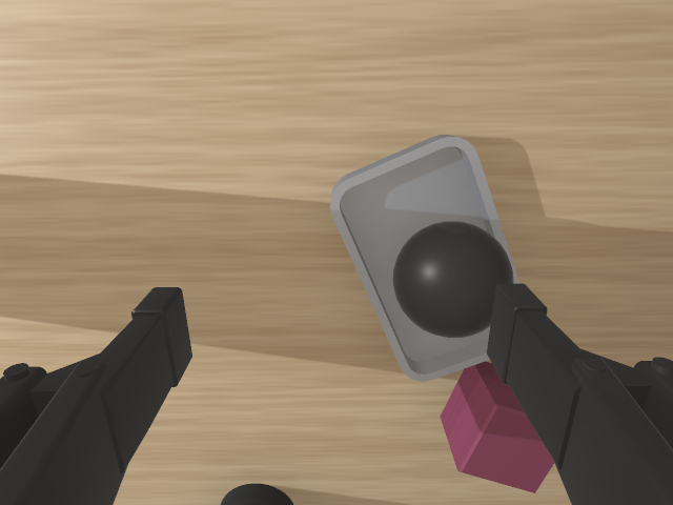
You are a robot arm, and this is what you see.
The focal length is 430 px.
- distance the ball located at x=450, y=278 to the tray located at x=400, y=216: 58 mm
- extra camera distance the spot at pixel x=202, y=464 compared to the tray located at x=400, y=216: 58 mm
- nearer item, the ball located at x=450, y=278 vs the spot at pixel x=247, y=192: The ball located at x=450, y=278
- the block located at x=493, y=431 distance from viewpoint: 223 mm
